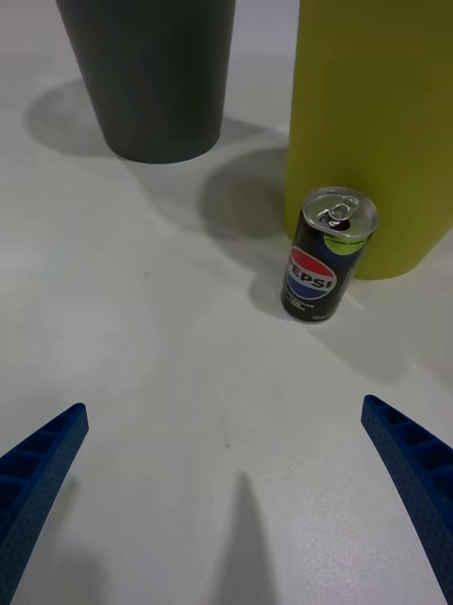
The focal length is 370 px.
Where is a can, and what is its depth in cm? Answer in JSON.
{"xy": [327, 255], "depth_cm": 25.2}
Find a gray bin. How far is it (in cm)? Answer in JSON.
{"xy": [156, 76], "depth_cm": 36.3}
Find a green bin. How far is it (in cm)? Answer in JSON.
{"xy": [377, 123], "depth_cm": 23.1}
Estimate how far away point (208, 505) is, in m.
0.229
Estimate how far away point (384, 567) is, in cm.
21.4
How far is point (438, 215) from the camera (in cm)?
28.3
